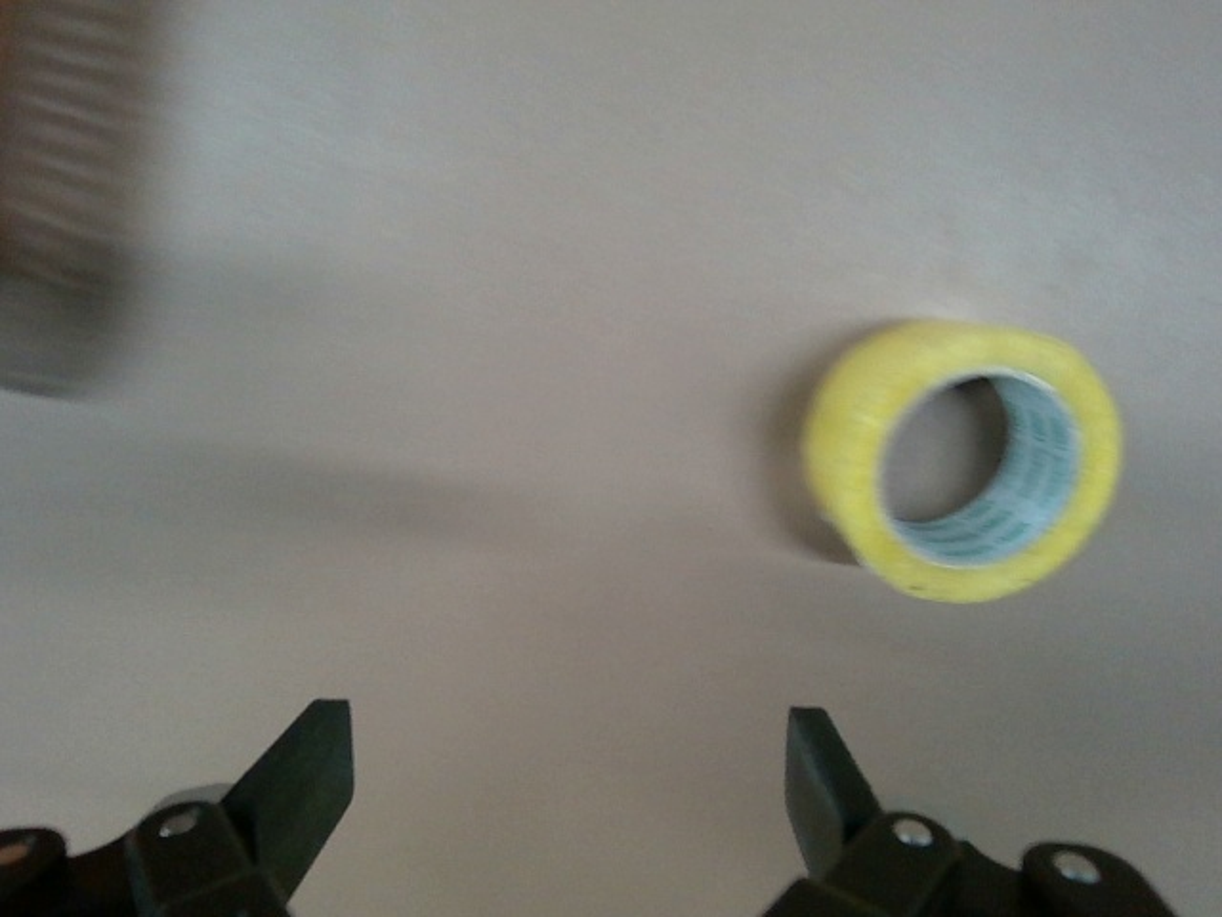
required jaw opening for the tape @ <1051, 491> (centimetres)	12
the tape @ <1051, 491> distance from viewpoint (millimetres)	303
